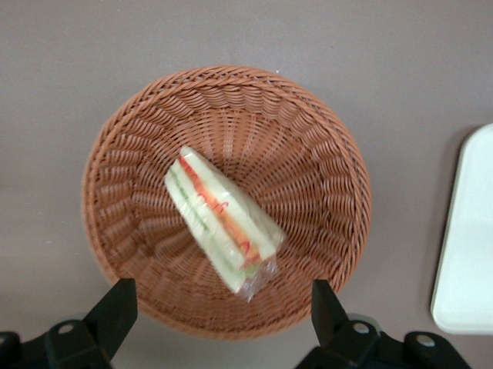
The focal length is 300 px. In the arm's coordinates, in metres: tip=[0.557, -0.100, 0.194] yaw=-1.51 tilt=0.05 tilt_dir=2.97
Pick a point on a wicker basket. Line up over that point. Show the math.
Wicker basket: pixel (274, 138)
Where the gripper would land: (234, 230)
Gap right in the picture ≈ 0.040 m
Gap up in the picture ≈ 0.071 m
Picture right, in the arm's axes = (cos(yaw), sin(yaw)) = (cos(-1.51), sin(-1.51)) = (0.061, -0.998)
Picture up, in the arm's axes = (-sin(yaw), cos(yaw)) = (0.998, 0.061)
Move = gap right × picture right + gap up × picture up = 0.040 × (0.061, -0.998) + 0.071 × (0.998, 0.061) = (0.073, -0.036) m
Target = tip + move = (0.557, -0.100) + (0.073, -0.036) = (0.630, -0.136) m
Distance to move = √(0.073² + (-0.036)²) = 0.081 m
Lined up already (within 0.02 m)? 0.081 ≥ 0.02, so no
